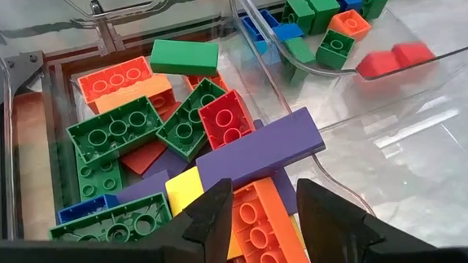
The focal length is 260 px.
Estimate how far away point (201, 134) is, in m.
0.213
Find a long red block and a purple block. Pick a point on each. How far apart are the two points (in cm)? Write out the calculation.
Long red block: pixel (225, 115), depth ≈ 19.0 cm
Purple block: pixel (246, 160), depth ≈ 15.4 cm
Difference across the image ≈ 3.4 cm
Depth difference = 19.0 − 15.4 = 3.6 cm
Total distance = √(difference across the image² + depth difference²) = √(3.4² + 3.6²) = 5.0 cm
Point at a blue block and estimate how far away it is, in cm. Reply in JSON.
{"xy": [103, 202], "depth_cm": 18.2}
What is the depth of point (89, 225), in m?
0.164
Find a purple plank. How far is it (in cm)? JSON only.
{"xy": [281, 177], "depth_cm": 18.6}
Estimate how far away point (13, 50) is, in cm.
26.1
